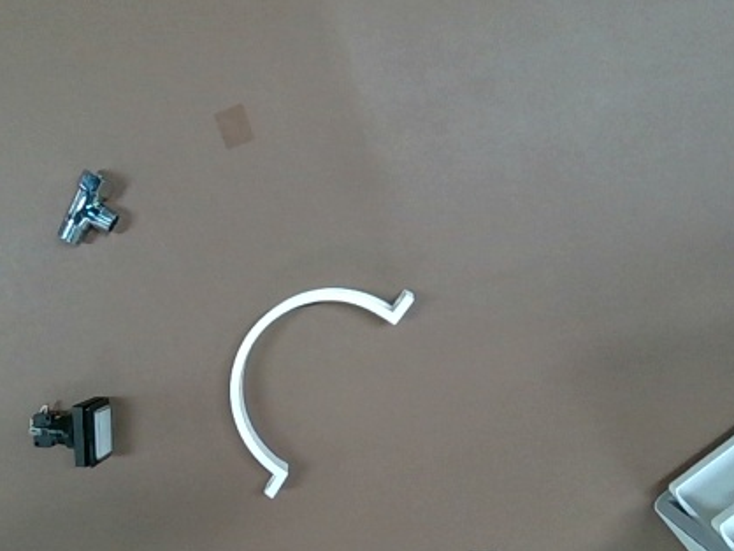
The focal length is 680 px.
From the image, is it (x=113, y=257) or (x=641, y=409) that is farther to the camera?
(x=641, y=409)

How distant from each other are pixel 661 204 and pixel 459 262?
166 mm

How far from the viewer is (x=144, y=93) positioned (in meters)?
0.530

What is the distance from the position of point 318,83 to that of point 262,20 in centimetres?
6.5

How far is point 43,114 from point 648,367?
0.528 meters

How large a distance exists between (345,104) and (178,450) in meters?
0.311

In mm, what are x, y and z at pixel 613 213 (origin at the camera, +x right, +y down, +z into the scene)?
(195, -49, 561)

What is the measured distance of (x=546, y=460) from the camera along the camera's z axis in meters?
0.568

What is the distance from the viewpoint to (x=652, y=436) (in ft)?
1.877

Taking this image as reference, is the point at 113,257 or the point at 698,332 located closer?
the point at 113,257

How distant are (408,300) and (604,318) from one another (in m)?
0.163

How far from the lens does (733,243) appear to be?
0.568 meters

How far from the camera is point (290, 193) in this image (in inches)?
21.35

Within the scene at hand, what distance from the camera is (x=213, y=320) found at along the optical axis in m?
0.543

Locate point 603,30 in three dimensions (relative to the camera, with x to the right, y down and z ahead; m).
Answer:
(0.182, -0.189, 0.553)

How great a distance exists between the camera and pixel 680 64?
0.558 meters

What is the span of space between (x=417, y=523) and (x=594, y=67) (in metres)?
0.394

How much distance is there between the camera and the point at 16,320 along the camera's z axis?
0.533 metres

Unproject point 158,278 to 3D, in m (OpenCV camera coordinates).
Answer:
(-0.168, 0.002, 0.539)

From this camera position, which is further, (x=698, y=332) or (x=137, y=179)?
(x=698, y=332)

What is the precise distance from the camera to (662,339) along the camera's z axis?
1.865 ft
